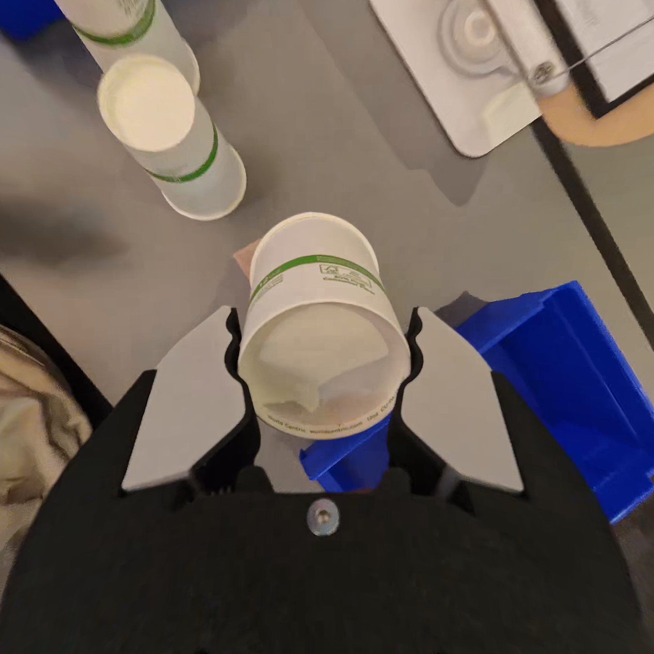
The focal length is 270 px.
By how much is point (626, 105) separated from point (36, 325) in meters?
0.705

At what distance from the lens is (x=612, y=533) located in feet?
0.167

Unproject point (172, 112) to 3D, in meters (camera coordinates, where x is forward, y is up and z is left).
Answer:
(0.190, 0.149, 0.107)

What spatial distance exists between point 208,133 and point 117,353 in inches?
9.45

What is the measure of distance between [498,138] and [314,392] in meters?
0.383

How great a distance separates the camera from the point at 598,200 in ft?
1.113

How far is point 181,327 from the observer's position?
0.994 ft

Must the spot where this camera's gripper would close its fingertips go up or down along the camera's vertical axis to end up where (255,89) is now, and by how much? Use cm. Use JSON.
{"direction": "up", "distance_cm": 24.5}

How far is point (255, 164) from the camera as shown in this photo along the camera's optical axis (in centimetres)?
29.9

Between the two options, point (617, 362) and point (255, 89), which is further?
point (255, 89)

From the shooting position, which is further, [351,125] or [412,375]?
[351,125]

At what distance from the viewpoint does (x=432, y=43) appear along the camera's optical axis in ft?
0.998

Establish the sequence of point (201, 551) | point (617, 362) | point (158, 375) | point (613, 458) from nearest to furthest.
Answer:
point (201, 551) → point (158, 375) → point (617, 362) → point (613, 458)

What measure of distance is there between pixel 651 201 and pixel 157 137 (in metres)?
0.548

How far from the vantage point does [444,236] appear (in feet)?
1.066

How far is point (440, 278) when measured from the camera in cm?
32.8

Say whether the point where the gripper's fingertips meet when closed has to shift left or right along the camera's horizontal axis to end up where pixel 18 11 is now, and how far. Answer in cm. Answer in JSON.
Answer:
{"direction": "left", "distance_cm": 27.9}

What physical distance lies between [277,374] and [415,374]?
0.158 ft

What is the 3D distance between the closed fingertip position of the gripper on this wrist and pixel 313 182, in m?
0.223

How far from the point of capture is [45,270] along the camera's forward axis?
0.937 feet

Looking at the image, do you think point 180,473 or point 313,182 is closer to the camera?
point 180,473

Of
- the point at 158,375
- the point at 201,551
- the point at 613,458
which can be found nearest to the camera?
the point at 201,551

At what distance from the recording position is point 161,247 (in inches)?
11.63

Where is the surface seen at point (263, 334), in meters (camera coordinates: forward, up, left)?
(0.089, -0.002, 0.021)

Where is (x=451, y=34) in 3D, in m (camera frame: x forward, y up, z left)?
(0.301, 0.321, -0.137)

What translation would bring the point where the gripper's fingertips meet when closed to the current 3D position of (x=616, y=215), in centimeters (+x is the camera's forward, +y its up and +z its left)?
(19.9, 12.9, -36.2)

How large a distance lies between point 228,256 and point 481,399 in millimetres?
290
